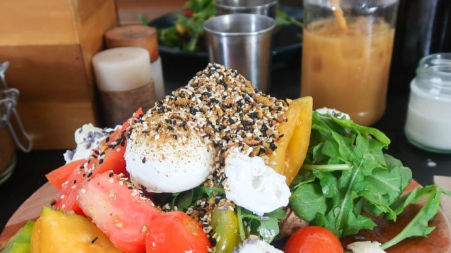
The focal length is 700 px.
Quick check: the pepper grinder at (x=123, y=83) wider than 1.7 cm?
a: Yes
b: No
a
How far is the pepper grinder at (x=123, y=83) from where the picture was taken?
a: 78.8 cm
b: 127.8 cm
c: 48.6 cm
d: 207.5 cm
c
Roughly how far is the red heirloom tomato at (x=90, y=167) from the pepper grinder at (x=123, y=83) in the actual scene?
a: 6.5 cm
b: 3.3 cm
c: 12.9 cm
d: 1.7 cm
c
